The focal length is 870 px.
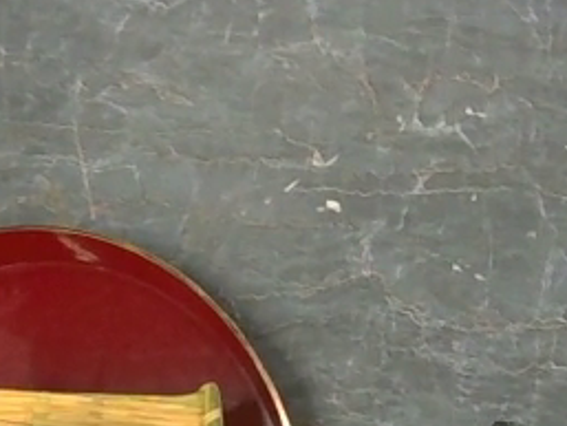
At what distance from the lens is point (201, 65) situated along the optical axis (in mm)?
453

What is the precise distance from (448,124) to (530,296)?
3.52 inches

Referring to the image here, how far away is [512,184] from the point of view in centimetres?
38.6

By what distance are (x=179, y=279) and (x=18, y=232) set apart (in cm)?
9.0

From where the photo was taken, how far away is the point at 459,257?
1.243 feet

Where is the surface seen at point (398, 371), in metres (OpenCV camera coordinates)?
(0.049, 0.068, 0.366)

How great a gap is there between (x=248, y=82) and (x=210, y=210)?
0.227 ft

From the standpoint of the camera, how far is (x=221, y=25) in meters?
0.459

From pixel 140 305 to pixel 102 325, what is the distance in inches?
0.84

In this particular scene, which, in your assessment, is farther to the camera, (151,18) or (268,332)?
(151,18)

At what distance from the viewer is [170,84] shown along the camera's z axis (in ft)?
1.487

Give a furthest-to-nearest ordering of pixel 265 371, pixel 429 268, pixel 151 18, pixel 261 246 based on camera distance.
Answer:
pixel 151 18, pixel 261 246, pixel 429 268, pixel 265 371

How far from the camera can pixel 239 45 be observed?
1.481ft

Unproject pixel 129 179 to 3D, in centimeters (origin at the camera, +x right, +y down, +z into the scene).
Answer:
(-7.8, -1.6, 43.9)

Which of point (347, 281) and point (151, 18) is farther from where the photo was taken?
point (151, 18)

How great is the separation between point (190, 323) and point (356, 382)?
0.262ft

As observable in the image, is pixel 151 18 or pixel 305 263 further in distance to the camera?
pixel 151 18

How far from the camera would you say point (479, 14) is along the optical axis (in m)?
0.422

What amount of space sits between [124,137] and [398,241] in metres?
0.154

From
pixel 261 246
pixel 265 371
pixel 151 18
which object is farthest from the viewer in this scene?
pixel 151 18

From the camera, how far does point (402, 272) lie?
0.383 meters

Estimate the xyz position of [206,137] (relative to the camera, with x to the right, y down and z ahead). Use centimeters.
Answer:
(-3.9, -3.6, 43.5)

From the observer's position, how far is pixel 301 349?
38.1 centimetres
